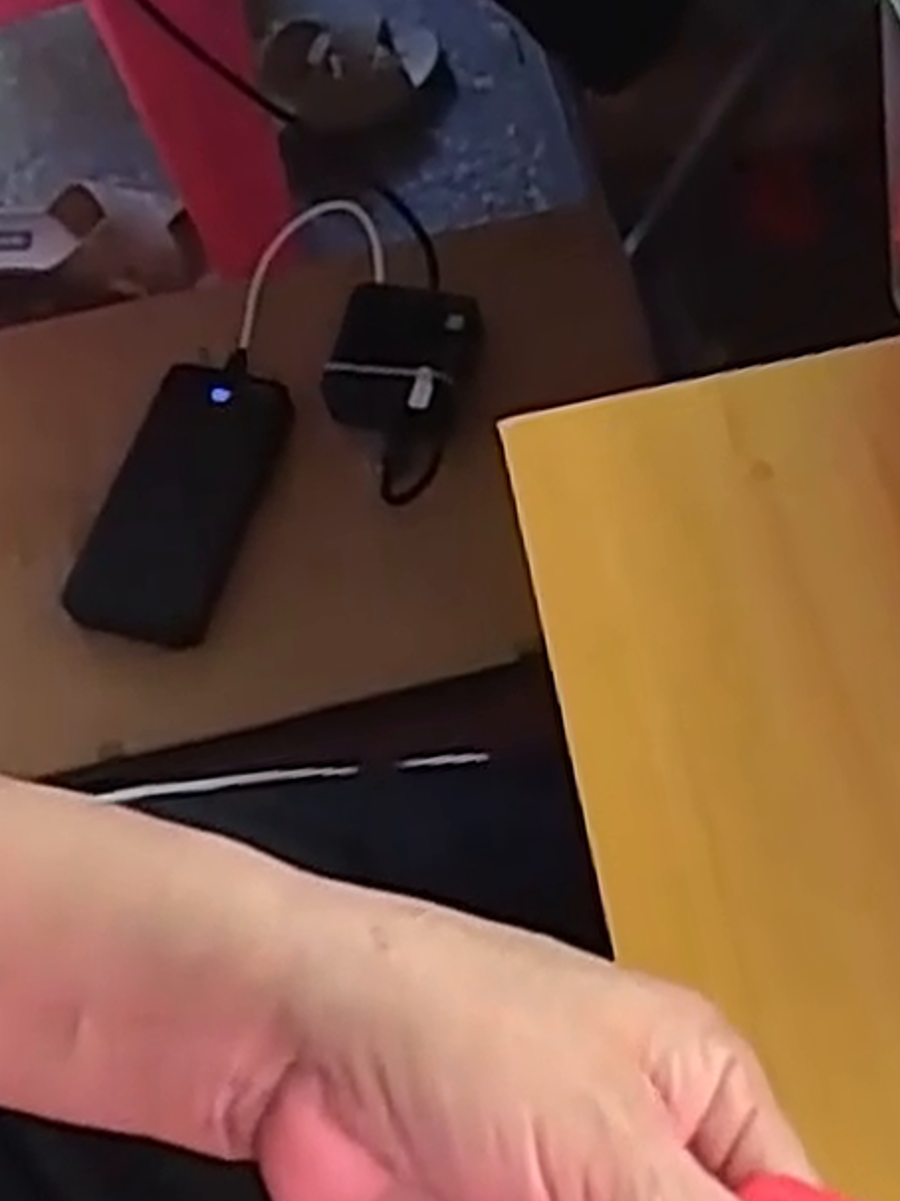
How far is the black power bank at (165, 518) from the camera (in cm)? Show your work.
Edges: (242, 352), (119, 637)
Physical span ~ 16.8 cm
Apparent span = sqrt((242 - 119)**2 + (637 - 352)**2) = 310 px
Focal length ~ 1520 px
Distance = focal length * physical span / apparent span = 1520 * 16.8 / 310 = 82.4 cm
